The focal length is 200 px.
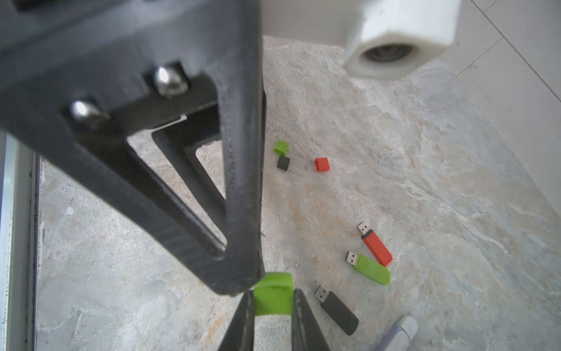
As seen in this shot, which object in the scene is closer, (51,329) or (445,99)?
(51,329)

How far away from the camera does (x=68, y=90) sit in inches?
1.74

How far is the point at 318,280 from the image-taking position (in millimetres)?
225

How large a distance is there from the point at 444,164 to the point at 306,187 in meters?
0.254

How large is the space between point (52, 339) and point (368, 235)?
12.74 inches

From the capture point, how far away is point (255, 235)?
0.217 feet

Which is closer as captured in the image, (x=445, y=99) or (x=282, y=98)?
(x=282, y=98)

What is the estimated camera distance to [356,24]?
0.052 m

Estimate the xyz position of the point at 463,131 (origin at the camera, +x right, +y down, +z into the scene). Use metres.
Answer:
(0.355, -0.095, 0.365)

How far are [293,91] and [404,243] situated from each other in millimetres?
266

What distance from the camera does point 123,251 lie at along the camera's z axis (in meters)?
0.198

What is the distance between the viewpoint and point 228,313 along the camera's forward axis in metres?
0.196

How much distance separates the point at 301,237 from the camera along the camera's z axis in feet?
0.784

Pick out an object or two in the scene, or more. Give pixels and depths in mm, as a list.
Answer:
- loose red cover (321, 163): 274 mm
- red usb drive (377, 248): 244 mm

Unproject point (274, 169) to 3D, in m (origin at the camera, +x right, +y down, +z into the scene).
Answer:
(0.002, -0.020, 0.265)

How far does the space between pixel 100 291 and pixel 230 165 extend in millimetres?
218

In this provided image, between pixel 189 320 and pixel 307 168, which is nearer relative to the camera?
pixel 189 320

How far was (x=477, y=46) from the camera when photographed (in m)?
0.369
